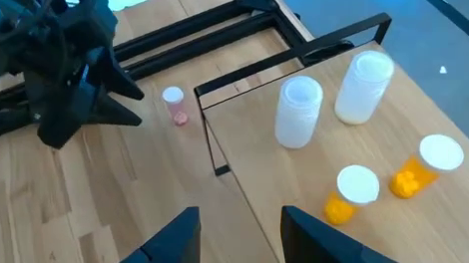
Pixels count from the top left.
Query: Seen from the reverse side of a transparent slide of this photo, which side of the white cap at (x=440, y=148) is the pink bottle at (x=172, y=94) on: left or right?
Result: right
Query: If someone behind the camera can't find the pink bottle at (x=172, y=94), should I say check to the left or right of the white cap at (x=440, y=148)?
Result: left
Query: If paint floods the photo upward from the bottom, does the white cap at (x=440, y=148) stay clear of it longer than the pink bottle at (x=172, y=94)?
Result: no
